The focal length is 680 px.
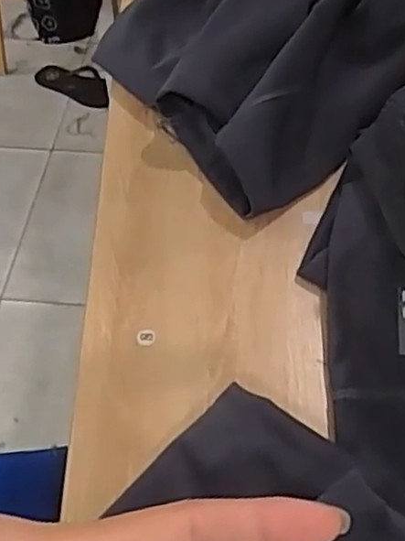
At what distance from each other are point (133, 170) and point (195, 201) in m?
0.056

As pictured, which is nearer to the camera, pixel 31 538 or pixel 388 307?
pixel 31 538

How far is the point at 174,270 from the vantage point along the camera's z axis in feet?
1.444

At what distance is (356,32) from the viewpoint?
51.4cm

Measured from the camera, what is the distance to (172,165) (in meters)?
0.502

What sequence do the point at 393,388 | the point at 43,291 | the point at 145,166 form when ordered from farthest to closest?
the point at 43,291 > the point at 145,166 > the point at 393,388

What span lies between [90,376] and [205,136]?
18.9cm

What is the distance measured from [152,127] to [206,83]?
60 millimetres

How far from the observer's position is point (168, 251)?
0.448 m

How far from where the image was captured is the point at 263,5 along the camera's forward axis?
507 millimetres

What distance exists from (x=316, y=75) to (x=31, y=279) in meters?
0.956

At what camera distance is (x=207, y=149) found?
1.597 feet

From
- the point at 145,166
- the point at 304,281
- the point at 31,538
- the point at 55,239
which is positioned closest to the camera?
the point at 31,538

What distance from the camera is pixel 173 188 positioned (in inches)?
19.15

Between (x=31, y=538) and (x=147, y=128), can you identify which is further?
(x=147, y=128)

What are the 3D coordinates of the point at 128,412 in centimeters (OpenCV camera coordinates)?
(-4.2, 8.1, 40.0)

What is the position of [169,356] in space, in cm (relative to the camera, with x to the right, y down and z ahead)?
(-1.9, 5.1, 41.1)

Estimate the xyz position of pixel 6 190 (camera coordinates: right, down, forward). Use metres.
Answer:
(-0.438, -0.180, 1.525)

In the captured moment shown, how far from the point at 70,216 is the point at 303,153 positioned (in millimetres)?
1071

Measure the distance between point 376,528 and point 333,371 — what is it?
11.0cm

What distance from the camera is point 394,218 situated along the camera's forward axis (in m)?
0.403

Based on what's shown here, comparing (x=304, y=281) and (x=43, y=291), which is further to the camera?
(x=43, y=291)

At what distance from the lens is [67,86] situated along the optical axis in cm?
168.4
